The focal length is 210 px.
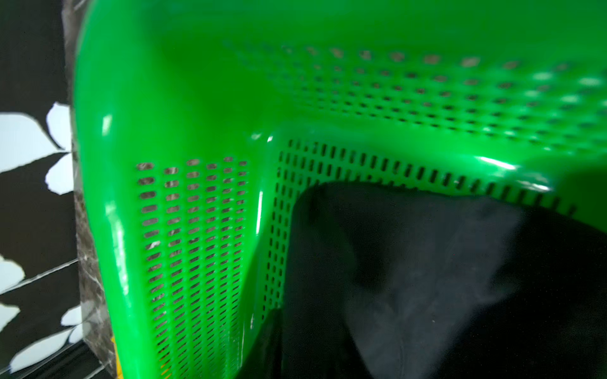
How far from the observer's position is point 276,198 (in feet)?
0.554

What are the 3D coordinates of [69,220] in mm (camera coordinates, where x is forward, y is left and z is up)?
(360, 393, -43)

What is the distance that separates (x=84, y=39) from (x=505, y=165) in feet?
0.587

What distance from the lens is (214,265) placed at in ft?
0.527

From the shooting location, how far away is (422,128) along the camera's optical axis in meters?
0.117

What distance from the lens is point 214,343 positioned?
0.186m

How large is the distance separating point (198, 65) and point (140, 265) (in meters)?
0.104

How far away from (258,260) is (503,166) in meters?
0.179

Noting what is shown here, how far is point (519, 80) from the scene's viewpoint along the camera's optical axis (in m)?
0.068

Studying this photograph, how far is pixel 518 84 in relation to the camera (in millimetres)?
69

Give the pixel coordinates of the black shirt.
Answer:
(394, 278)

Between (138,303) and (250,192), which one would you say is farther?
(250,192)

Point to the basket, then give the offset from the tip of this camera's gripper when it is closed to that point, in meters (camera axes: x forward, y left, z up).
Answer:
(196, 98), offset (0.005, 0.050, 0.092)

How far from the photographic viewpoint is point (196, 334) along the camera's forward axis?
0.550 feet

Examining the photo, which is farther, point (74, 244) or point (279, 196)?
point (74, 244)

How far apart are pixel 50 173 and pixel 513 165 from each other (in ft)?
1.687

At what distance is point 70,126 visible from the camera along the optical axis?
29.6 cm

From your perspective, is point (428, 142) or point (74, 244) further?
point (74, 244)

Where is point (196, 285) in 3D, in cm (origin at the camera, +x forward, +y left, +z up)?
(15.5, 7.6, -6.2)
